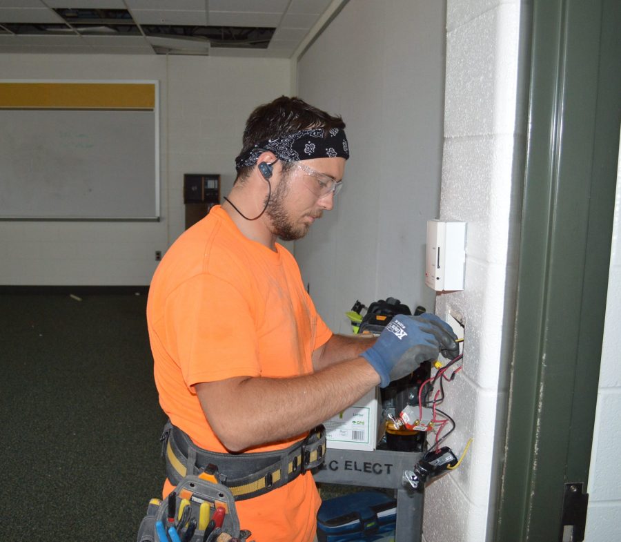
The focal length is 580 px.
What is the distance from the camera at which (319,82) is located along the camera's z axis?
15.2 feet

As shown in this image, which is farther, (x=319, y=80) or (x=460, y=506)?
(x=319, y=80)

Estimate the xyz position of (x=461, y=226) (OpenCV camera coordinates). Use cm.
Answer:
(28, -8, 105)

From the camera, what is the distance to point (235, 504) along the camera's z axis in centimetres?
112

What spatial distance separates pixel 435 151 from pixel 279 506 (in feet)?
5.07

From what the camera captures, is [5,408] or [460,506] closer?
[460,506]

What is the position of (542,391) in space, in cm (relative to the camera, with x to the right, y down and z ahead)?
(37, 19, 92)

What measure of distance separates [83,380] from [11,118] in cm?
382

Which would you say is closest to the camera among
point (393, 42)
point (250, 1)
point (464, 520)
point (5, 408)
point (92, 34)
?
point (464, 520)

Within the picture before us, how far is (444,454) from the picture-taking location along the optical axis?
112 cm

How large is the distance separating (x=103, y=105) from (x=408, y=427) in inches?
241

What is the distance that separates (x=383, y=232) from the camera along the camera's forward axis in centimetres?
287

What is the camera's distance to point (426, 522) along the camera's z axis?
133 centimetres

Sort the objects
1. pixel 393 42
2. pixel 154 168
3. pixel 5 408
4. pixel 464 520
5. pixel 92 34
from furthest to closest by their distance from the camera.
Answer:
pixel 154 168
pixel 92 34
pixel 5 408
pixel 393 42
pixel 464 520

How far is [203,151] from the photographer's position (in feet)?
21.6

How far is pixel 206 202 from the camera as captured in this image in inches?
254

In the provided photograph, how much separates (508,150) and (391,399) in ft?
2.89

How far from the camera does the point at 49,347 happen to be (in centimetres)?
475

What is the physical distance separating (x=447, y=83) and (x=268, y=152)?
15.3 inches

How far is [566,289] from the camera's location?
2.92ft

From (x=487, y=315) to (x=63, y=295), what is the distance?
6602 mm

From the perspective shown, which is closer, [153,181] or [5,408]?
[5,408]

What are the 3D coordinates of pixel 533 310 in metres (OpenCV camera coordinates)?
(0.35, 0.06, 0.90)
